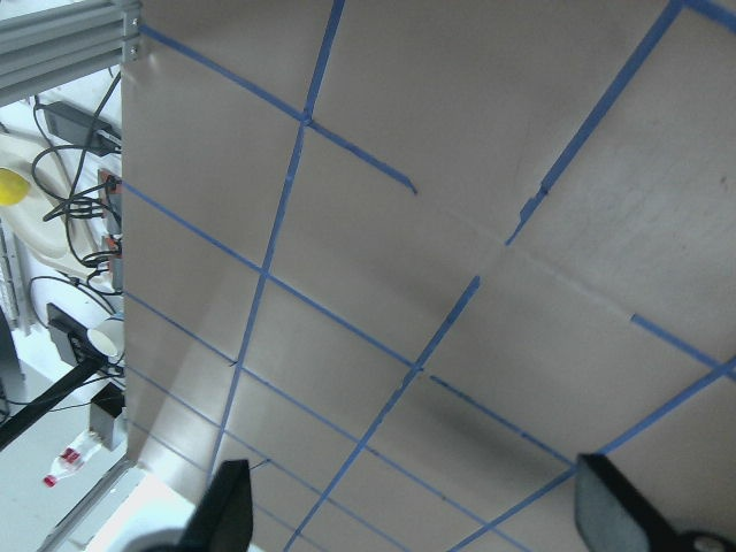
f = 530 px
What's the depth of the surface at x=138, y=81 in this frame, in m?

~0.614 m.

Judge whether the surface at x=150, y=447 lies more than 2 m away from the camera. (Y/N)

N.

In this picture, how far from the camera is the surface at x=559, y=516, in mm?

~749 mm.

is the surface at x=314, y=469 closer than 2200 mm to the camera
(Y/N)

Y.

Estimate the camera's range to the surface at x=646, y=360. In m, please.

~0.538 m.

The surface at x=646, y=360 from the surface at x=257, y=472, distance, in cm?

~82.5 cm.

